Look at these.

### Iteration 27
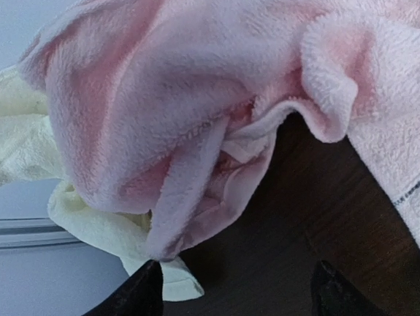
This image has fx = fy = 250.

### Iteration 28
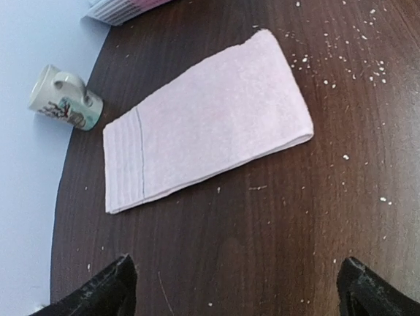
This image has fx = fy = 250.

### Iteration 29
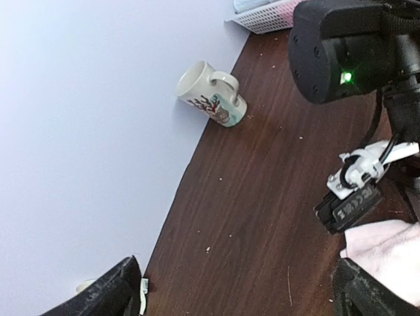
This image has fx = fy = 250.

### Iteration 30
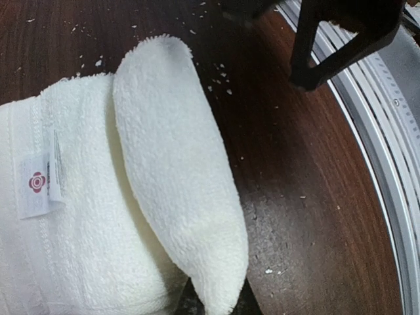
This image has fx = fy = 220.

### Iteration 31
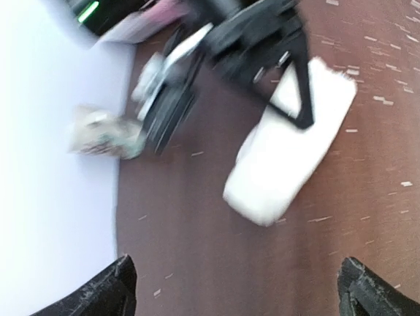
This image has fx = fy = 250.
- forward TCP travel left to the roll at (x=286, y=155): 10.9 cm
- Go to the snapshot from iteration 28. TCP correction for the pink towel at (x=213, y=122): left 2.6 cm, then up 0.2 cm
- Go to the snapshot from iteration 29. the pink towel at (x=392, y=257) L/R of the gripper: right
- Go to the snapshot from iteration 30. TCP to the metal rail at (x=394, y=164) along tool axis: 9.9 cm
